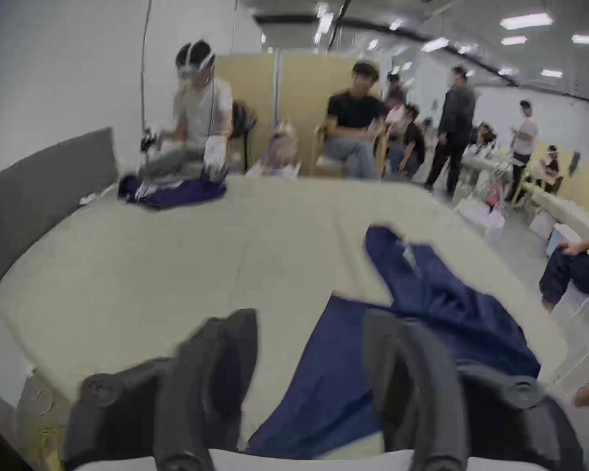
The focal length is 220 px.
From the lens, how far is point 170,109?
5.456ft

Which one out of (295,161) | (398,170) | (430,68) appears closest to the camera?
(295,161)

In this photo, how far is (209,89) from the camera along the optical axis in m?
1.165

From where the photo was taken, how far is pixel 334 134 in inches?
60.13

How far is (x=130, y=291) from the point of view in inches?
17.63

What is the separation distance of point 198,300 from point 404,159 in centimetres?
299.4

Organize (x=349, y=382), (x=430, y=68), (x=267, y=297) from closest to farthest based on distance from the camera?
(x=349, y=382) < (x=267, y=297) < (x=430, y=68)

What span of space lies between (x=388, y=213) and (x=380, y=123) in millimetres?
1155

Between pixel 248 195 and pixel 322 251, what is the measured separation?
1.665ft

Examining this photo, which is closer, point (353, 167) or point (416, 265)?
point (416, 265)

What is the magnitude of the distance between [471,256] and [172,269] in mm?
935

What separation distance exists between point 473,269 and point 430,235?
214mm

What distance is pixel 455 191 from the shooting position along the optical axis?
8.595 ft

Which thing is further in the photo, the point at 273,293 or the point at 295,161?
the point at 295,161

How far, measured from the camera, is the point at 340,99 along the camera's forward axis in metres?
1.472

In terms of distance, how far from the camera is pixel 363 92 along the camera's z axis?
138.7 centimetres

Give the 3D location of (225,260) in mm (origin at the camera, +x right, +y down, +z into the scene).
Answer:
(-192, 70, 576)

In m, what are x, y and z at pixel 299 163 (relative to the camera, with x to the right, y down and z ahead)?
(0.044, -0.704, 2.021)

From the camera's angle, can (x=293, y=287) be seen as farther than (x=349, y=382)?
Yes

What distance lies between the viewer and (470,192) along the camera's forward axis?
2.630 m

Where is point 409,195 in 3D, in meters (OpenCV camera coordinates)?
(0.614, -0.208, 1.029)

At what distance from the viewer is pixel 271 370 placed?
1.075 feet

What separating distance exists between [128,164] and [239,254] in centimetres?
143.8
